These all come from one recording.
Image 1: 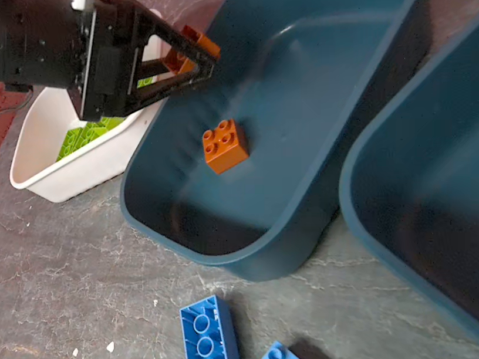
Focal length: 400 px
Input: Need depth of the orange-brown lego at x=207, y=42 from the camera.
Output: 0.300 meters or so.
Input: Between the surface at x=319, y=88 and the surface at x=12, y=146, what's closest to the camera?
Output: Pretty sure it's the surface at x=319, y=88.
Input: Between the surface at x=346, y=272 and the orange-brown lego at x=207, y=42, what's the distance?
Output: About 0.174 meters, straight-line.
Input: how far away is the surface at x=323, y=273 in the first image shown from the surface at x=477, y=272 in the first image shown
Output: About 0.078 meters, straight-line.
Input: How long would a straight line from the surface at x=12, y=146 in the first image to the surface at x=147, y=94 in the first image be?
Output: It comes to 0.518 meters.
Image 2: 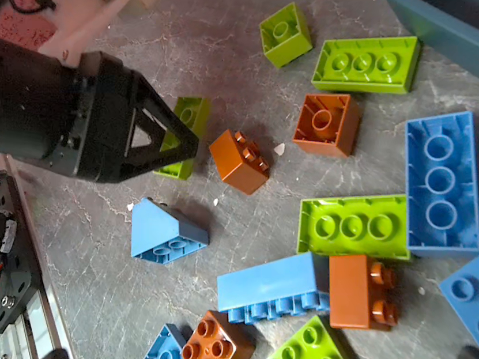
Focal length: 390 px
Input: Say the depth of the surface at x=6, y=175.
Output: I'd estimate 0.527 meters.
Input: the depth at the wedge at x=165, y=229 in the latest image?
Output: About 0.277 meters from the camera.
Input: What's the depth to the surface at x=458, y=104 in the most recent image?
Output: Its depth is about 0.209 meters.
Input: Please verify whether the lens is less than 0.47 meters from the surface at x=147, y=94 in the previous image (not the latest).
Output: yep
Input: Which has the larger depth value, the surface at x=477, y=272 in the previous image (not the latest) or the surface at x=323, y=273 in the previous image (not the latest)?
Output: The surface at x=323, y=273 in the previous image (not the latest) is the farther one.
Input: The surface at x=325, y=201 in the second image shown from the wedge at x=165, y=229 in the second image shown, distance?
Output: I get 0.115 meters.
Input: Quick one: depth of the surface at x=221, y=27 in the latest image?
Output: It's roughly 0.364 meters from the lens.
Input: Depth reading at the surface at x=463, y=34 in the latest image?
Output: It's about 0.151 meters away.
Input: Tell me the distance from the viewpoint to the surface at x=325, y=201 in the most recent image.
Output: Roughly 0.228 meters.
